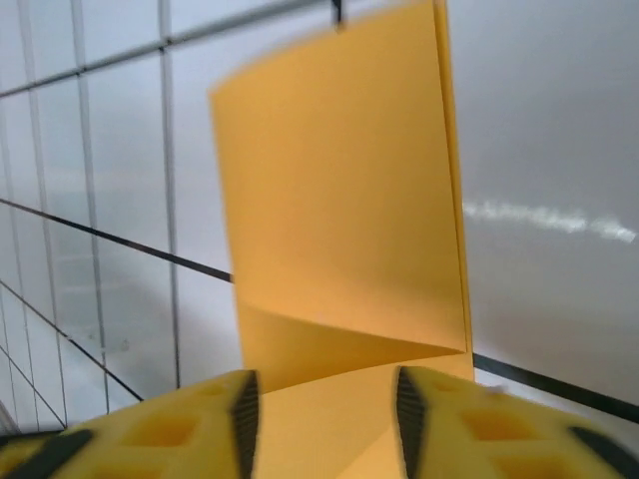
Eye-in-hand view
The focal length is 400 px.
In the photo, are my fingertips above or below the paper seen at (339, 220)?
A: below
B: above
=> A
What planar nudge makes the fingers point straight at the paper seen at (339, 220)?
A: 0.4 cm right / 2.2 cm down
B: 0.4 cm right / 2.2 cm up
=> B
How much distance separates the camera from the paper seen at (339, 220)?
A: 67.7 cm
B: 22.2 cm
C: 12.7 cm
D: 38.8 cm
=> C
